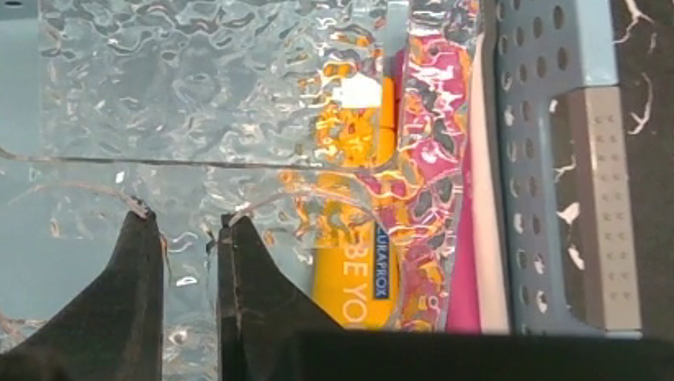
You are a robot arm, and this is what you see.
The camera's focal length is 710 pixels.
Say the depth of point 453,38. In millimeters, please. about 128mm
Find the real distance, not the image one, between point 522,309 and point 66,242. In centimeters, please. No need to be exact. about 22cm
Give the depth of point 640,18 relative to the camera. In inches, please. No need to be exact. about 13in
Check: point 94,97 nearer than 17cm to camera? yep
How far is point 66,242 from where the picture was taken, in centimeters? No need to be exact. about 13cm
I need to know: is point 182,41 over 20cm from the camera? nope
